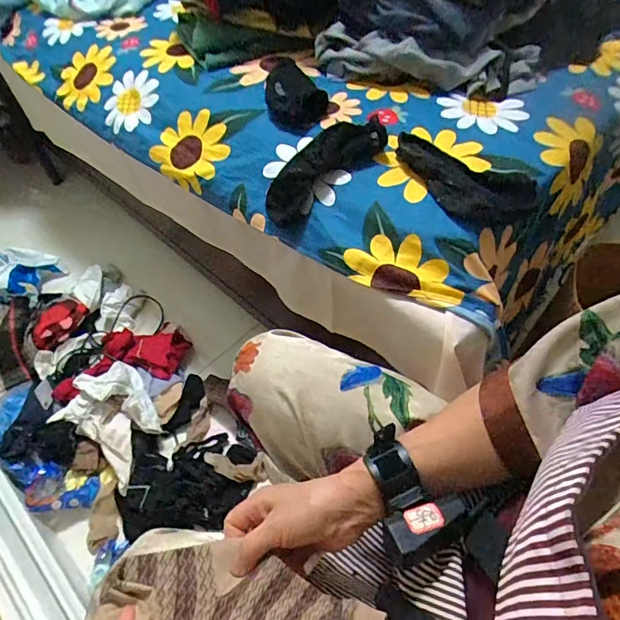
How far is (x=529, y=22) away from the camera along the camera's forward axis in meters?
0.753

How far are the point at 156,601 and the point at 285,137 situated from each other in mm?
587

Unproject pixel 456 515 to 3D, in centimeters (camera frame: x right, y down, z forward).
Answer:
(11.6, 16.3, 35.6)

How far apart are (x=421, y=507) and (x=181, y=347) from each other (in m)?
0.798

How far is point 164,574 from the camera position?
358 millimetres

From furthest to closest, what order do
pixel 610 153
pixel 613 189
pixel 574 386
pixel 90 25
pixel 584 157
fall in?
pixel 90 25, pixel 613 189, pixel 610 153, pixel 584 157, pixel 574 386

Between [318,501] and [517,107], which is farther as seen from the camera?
[517,107]

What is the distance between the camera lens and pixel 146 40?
3.064 ft

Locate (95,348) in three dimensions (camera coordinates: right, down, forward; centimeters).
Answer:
(-50.8, 9.1, 106.9)

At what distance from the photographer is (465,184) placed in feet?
1.831

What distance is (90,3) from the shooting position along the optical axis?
40.04 inches

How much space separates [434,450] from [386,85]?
2.084 ft

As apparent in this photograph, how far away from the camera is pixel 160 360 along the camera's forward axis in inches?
39.64

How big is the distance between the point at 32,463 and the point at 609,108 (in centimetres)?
118.8

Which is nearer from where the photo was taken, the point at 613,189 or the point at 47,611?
the point at 47,611

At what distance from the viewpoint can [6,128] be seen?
1.566 meters

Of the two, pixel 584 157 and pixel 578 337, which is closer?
pixel 578 337

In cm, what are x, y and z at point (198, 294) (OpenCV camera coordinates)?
(-34.9, -4.9, 140.7)

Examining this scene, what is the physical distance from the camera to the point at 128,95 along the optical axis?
84.9 centimetres

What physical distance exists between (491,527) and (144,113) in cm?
83.7

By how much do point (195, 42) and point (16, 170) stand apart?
1.154m

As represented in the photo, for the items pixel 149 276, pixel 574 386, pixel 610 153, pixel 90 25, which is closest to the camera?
pixel 574 386

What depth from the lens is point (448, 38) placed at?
688mm
